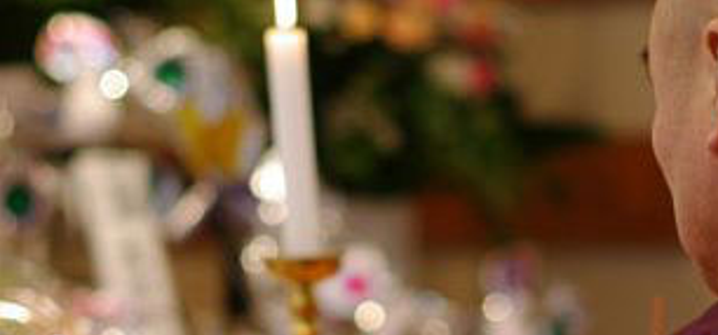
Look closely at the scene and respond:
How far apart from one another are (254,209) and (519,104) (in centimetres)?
184

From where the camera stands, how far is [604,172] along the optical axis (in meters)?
8.00

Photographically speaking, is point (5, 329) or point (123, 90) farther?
point (123, 90)

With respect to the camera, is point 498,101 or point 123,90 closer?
point 123,90

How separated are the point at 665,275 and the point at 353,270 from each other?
9.12 feet

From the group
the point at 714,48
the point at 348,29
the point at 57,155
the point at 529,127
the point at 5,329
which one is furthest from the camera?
the point at 529,127

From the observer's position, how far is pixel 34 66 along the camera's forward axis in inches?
212

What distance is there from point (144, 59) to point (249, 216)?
0.43 m

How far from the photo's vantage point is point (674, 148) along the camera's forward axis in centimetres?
249

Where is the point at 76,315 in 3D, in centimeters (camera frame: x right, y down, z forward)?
(-25, 13, 395)

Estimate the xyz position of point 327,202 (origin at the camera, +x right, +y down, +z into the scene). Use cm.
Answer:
(-4, 5, 602)

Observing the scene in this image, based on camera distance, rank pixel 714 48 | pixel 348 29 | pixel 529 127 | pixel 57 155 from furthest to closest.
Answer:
pixel 529 127 > pixel 348 29 > pixel 57 155 > pixel 714 48

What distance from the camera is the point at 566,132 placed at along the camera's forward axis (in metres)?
7.28

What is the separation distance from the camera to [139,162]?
4.89m

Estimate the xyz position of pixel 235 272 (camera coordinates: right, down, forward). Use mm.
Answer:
(-158, 136, 5752)

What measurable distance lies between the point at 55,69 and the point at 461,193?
2.00 metres

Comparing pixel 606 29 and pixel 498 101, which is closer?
pixel 498 101

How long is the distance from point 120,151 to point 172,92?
12cm

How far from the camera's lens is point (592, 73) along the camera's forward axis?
810 centimetres

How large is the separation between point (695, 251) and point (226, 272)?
134 inches

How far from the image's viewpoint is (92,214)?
186 inches

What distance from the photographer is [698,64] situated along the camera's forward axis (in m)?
2.41

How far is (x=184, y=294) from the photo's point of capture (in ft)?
19.9
